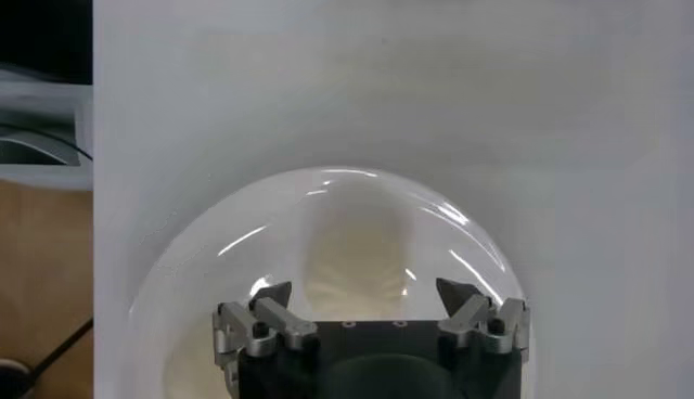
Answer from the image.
From the viewpoint of this photo, the spot at (330, 380) is 5.0 in away.
Judging by eye, the spot at (145, 132) is 10.6 in from the camera.
Measured from the camera, the spot at (557, 380) is 12.2 in away.
The spot at (590, 150) lies at roughly 12.0 in from the camera.
